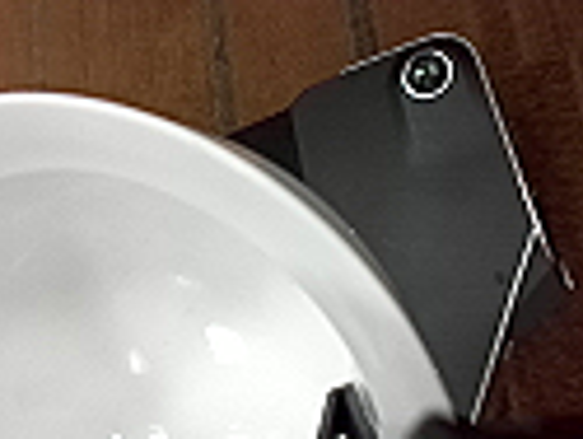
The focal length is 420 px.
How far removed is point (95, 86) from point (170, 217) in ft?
3.715

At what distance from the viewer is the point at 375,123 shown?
469mm

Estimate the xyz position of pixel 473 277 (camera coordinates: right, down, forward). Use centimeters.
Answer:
(17.2, 5.5, 39.0)

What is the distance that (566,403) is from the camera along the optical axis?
23.79 inches

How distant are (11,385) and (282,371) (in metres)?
0.100

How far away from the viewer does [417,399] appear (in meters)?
0.107

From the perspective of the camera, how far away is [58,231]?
6.22 inches

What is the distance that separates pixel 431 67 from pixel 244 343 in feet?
1.251

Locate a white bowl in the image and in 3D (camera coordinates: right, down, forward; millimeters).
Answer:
(123, 291), at (-64, 28, 166)

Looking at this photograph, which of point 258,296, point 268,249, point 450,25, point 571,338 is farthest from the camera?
point 450,25

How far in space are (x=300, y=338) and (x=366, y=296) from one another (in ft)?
0.167

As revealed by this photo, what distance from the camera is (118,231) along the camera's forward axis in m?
0.157

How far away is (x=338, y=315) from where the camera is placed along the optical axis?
124 millimetres

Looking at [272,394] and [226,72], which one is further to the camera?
[226,72]

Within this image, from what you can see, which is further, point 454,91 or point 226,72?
point 226,72

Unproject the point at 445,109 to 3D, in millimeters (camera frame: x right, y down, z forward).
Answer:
(160, -114, 429)

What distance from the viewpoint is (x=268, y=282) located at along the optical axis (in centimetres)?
15.2

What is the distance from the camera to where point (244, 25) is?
907mm
